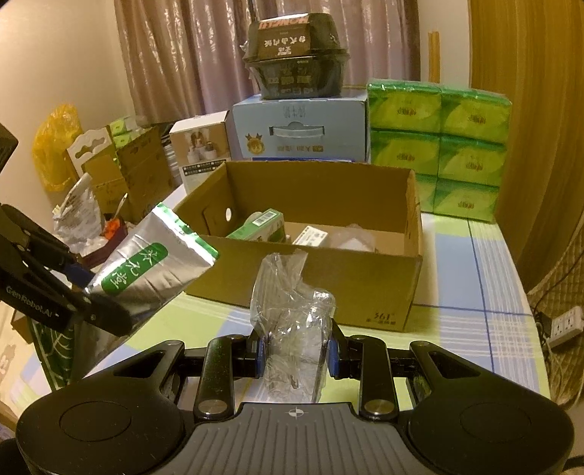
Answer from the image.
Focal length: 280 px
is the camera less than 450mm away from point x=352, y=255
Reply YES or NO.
YES

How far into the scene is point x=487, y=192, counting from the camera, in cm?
Approximately 45.1cm.

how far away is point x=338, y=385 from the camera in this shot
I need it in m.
Close to 0.285m.

